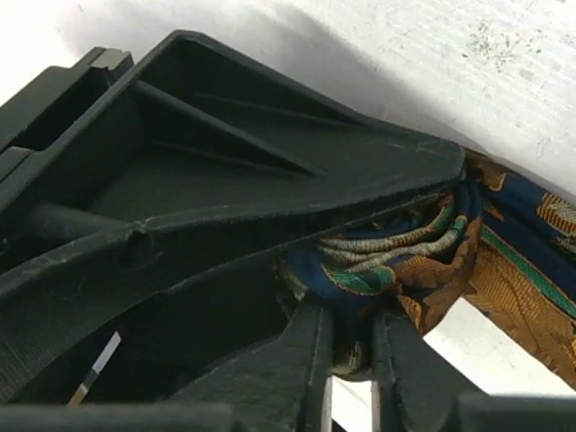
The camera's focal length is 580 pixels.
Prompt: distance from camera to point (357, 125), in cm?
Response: Looks like 14.8 cm.

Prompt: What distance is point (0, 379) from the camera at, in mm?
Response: The depth is 104 mm.

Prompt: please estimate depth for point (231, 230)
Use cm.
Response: Somewhere near 12.4 cm.

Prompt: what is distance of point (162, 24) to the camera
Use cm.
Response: Around 22.6 cm.

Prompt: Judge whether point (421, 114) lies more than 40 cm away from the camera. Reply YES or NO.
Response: NO.

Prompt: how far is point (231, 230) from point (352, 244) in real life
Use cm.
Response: Around 3.1 cm.

